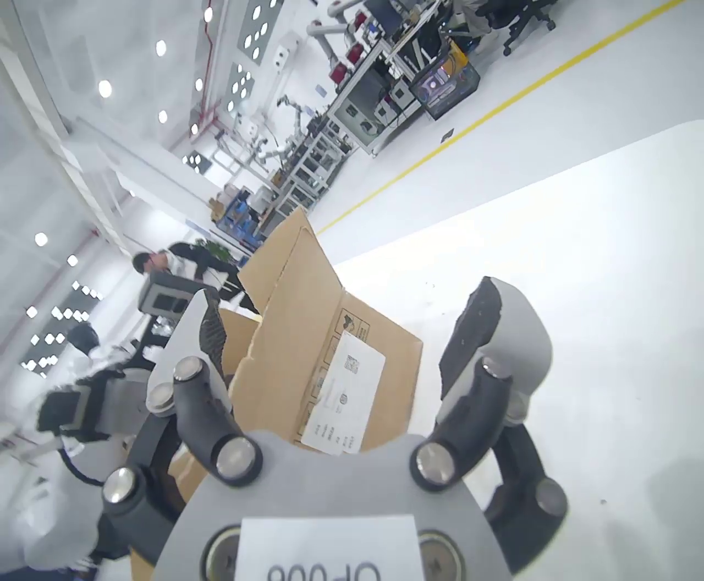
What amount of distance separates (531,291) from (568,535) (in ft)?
0.739

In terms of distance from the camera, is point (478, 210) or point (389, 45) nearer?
point (478, 210)

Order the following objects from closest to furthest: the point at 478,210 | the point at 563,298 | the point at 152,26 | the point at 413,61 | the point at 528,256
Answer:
the point at 563,298
the point at 528,256
the point at 478,210
the point at 413,61
the point at 152,26

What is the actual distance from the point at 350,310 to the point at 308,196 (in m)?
5.468

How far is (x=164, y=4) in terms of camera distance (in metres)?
4.425

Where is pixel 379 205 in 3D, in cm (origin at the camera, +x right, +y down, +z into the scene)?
(36.3, -74.3, 258.5)

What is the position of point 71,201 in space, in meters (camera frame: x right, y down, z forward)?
(-6.342, -1.900, 5.871)

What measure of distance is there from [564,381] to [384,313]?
0.317 m

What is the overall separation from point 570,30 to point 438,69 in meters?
1.005

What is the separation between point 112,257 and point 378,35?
8.054 metres

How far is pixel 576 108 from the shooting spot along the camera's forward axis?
3.852 feet

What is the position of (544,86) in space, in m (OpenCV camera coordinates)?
(1.221, -1.174, 1.453)

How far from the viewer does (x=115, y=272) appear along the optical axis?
6.866m

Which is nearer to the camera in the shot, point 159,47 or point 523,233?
point 523,233

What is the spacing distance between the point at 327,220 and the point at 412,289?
140.99 inches

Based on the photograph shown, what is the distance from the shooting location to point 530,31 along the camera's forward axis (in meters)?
1.930

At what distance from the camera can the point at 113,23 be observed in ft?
13.005

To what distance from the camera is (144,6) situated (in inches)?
164.52

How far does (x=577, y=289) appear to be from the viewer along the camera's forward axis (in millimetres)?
258

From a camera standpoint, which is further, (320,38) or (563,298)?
(320,38)

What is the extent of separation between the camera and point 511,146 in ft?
4.683

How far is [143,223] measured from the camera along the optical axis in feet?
22.968

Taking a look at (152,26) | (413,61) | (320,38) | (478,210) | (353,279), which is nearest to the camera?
(478,210)
